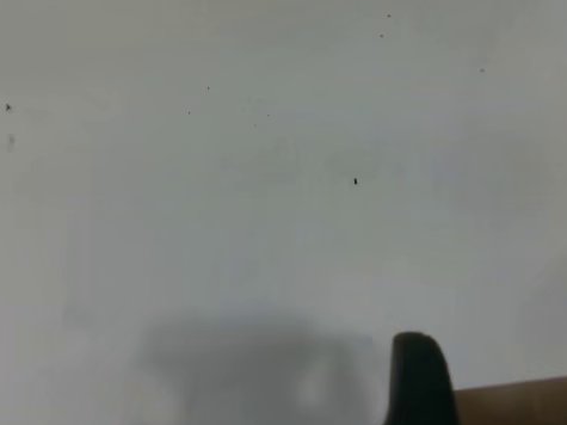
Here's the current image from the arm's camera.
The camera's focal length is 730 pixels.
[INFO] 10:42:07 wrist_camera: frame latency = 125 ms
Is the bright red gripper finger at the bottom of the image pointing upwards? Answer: The finger points upwards, but it is black, not red.
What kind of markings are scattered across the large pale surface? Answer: Small dark specks
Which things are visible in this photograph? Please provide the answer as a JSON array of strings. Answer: ["pale grey surface with small dark specks", "black gripper finger", "brown area with a dark edge"]
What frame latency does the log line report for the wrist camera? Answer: 125 ms
Estimate how far from the lens point x=400, y=155 is. Report lengths in inches. Digits only. Answer: 16.8
